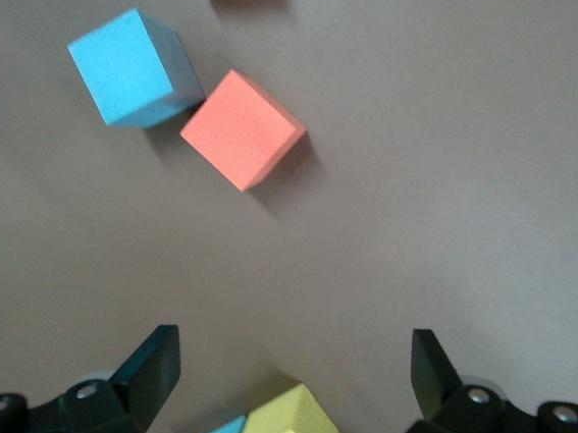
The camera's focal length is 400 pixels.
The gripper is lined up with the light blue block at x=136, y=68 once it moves 12 cm left and 14 cm up.
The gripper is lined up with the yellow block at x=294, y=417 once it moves 1 cm left and 13 cm down.
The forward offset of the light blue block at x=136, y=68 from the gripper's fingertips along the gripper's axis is 13 cm.
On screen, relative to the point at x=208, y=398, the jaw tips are higher.
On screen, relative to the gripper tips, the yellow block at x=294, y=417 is lower.
